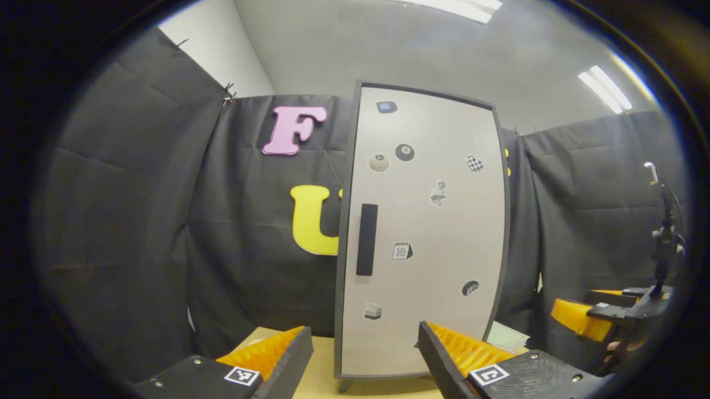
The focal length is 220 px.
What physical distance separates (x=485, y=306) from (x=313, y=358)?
62.6 cm

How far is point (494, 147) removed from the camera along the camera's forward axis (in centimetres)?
44.5

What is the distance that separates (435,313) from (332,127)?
0.991m

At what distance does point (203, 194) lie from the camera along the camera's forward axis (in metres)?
0.842

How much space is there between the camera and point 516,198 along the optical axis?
0.930 metres

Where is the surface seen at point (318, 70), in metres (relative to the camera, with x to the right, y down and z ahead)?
(-0.446, -1.746, 2.125)

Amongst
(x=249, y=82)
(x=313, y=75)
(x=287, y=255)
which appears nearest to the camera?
(x=287, y=255)

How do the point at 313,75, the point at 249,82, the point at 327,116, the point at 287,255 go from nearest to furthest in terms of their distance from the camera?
1. the point at 287,255
2. the point at 327,116
3. the point at 249,82
4. the point at 313,75

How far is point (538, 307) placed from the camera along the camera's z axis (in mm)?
687

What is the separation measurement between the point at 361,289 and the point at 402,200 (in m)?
0.210

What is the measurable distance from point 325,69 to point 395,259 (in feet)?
8.443

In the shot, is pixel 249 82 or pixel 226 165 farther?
pixel 249 82

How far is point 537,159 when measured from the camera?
0.907m

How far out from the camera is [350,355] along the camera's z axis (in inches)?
14.14

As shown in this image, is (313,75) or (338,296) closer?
(338,296)

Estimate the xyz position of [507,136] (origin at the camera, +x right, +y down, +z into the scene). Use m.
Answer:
(0.893, -0.455, 1.009)

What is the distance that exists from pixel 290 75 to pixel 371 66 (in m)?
0.987

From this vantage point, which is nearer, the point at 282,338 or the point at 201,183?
the point at 282,338

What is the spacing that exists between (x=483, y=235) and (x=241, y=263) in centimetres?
89.9

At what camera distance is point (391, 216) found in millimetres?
403

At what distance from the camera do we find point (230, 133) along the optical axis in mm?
962

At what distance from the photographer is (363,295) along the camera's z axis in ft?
1.243

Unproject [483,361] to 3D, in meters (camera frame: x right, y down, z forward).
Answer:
(0.065, 0.091, 0.064)
